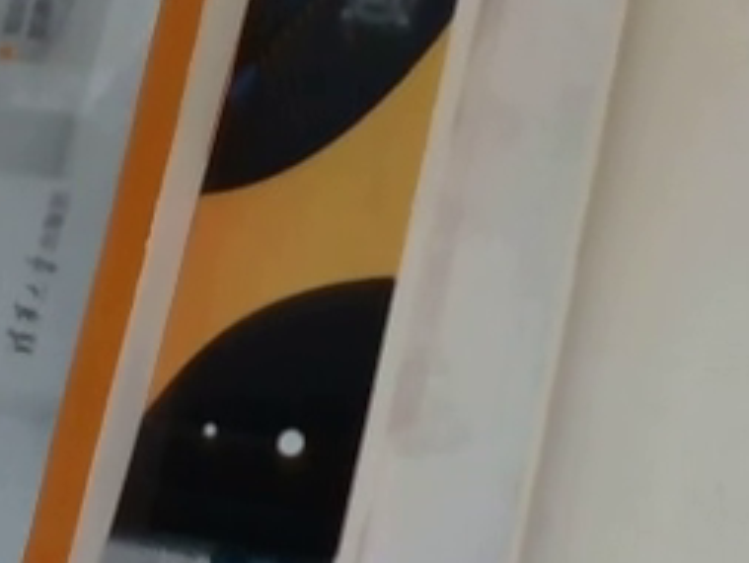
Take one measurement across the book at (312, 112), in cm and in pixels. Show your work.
Physical span ≈ 4.1 cm
Opposite edges: (229, 92), (444, 146)
Apparent span = √((444 − 229)² + (146 − 92)²) = 222 px
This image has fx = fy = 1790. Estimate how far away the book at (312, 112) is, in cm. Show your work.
Depth = focal length × physical span / apparent span = 1790 × 4.1 / 222 = 33.1 cm
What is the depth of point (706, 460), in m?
0.337
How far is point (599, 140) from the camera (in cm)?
36.2
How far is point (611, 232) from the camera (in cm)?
35.5
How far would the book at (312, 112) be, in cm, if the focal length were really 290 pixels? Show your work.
Depth = focal length × physical span / apparent span = 290 × 4.1 / 222 = 5.4 cm
